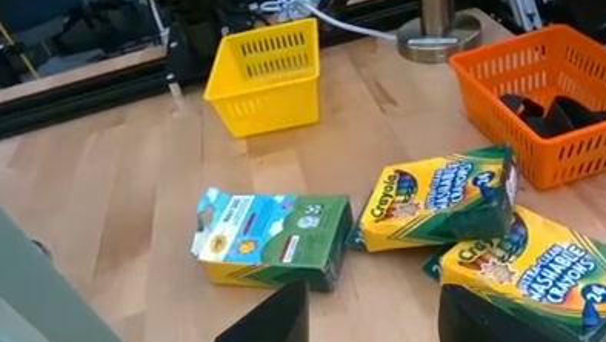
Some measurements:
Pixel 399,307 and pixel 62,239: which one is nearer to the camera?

Pixel 399,307

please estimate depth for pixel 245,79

0.61 metres

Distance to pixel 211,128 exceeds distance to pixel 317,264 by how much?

0.24 metres

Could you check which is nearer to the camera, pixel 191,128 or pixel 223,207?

Pixel 223,207

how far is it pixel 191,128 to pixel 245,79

0.09 metres

